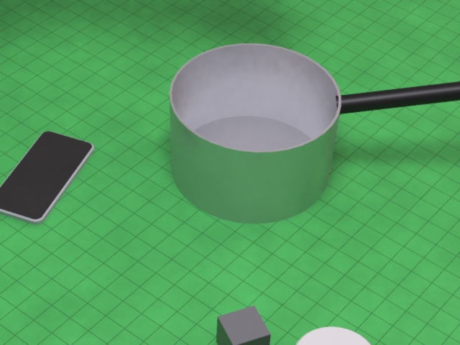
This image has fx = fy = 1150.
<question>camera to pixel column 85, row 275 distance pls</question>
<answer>Around 1.28m.</answer>
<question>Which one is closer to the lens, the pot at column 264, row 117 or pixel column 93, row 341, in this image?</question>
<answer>Pixel column 93, row 341.</answer>
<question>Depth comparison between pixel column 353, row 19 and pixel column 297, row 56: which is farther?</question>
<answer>Pixel column 353, row 19.</answer>
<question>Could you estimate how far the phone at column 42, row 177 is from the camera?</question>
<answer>Around 1.38m.</answer>
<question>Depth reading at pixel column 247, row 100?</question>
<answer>Around 1.46m.</answer>
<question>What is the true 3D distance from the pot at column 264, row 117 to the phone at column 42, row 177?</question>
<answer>Around 0.30m.</answer>
